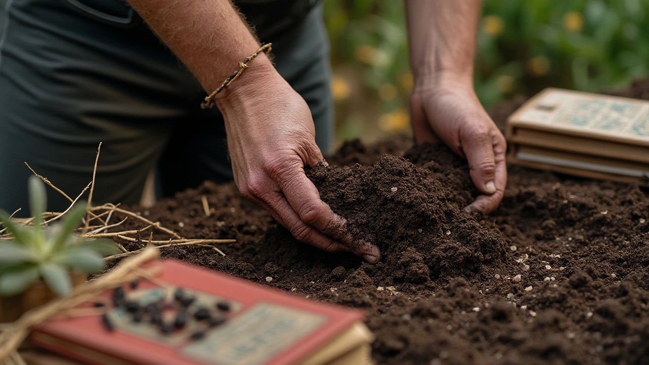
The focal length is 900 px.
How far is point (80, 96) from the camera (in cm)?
83.1
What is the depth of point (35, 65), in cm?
81.1
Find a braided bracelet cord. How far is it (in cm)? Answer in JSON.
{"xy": [234, 76], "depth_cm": 71.5}
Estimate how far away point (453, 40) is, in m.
0.873
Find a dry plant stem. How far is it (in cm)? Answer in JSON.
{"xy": [92, 189], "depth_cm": 63.9}
